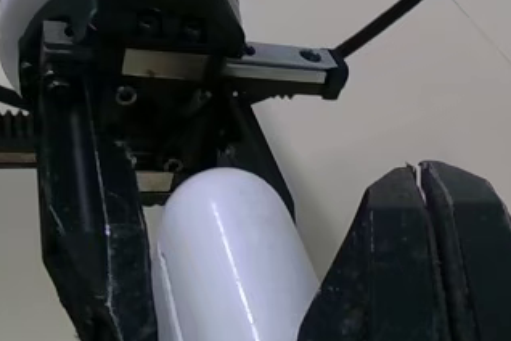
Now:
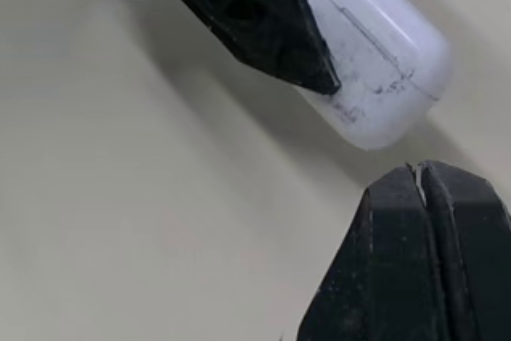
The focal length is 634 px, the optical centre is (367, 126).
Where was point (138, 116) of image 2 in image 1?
out of view
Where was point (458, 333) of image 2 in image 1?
on the gripper
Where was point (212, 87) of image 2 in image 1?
out of view
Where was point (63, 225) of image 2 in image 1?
out of view
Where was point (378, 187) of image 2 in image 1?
on the gripper
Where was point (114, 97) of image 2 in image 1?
out of view
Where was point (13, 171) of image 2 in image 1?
out of view
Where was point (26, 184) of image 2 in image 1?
out of view
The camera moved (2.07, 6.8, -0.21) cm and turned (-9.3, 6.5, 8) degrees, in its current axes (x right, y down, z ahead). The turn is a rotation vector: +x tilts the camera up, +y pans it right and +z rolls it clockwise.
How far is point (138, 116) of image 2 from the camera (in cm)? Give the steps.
In image 1: out of view, so can't triangulate
Estimated depth ≈ 24.4 cm
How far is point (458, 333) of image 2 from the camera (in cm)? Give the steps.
In image 1: it moves with the camera, so can't triangulate
Estimated depth ≈ 6.4 cm
